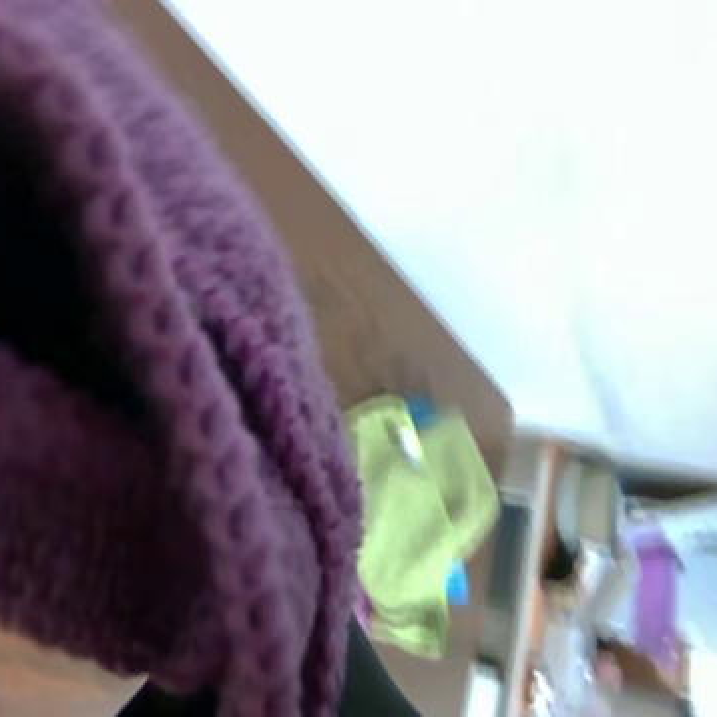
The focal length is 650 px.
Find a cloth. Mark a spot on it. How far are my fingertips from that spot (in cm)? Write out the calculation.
Where the fingertips would meet: pixel (258, 589), depth: about 9.5 cm
Cloth: pixel (423, 469), depth: about 56.3 cm
Forward = object depth - fingertip depth = 56.3 - 9.5 = 46.8 cm
Right of the fingertips: about 13.8 cm
Down from the fingertips: about 6.1 cm
Total distance = sqrt(forward^2 + right^2 + down^2) = sqrt(46.8^2 + 13.8^2 + 6.1^2) = 49.2 cm
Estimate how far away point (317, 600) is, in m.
0.07
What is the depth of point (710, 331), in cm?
66.3
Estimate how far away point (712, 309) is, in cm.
61.5
